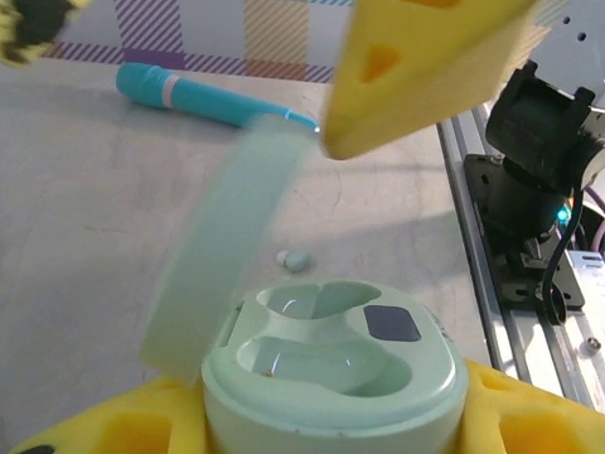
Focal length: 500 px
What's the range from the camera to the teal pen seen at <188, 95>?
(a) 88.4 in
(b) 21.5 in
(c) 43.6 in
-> (b) 21.5 in
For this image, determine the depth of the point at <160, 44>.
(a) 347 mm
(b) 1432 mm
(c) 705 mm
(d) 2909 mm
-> (c) 705 mm
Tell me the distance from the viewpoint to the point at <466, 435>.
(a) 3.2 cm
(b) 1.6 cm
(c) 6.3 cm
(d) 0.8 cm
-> (c) 6.3 cm
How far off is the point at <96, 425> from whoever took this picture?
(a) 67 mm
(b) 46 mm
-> (a) 67 mm
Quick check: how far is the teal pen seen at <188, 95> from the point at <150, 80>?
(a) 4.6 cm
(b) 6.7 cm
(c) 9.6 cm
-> (a) 4.6 cm
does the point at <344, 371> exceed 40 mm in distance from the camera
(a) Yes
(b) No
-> (a) Yes
